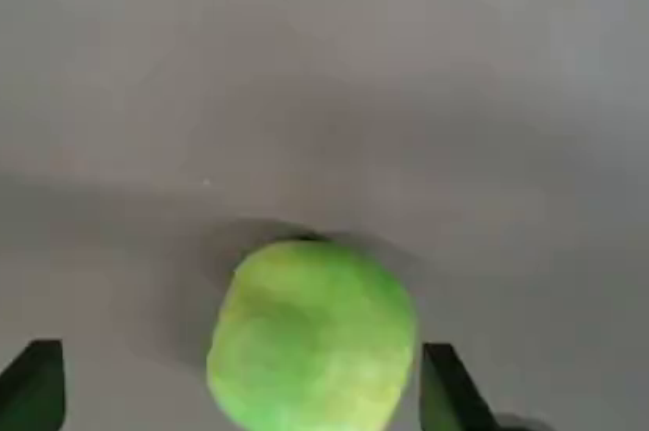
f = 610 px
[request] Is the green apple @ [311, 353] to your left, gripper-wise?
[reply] Nope
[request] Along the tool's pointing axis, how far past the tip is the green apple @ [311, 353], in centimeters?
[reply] Around 4.6 cm forward.
